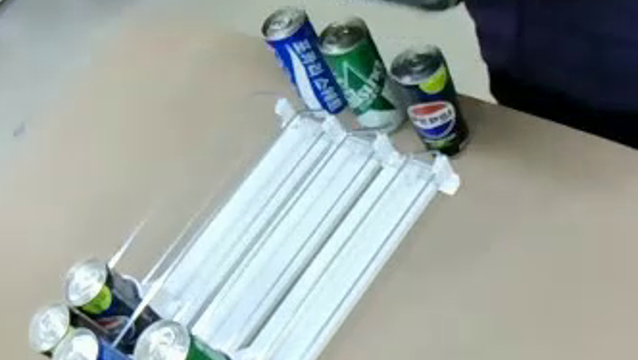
In terms of the image's left and right, which way does the Pepsi can near [419, 70] go to reach the rack near [271, 270]?
=> Left.
At a 90 mm opening, is the Pepsi can near [419, 70] too wide for the gripper fingers? (yes/no)
=> No.
From the camera's view, to reach the Pepsi can near [419, 70], which way must the blue can near [287, 29] travel horizontally?
=> Right.
Toward the blue can near [287, 29] in the image: is the rack near [271, 270] moved up or down?
=> Up.
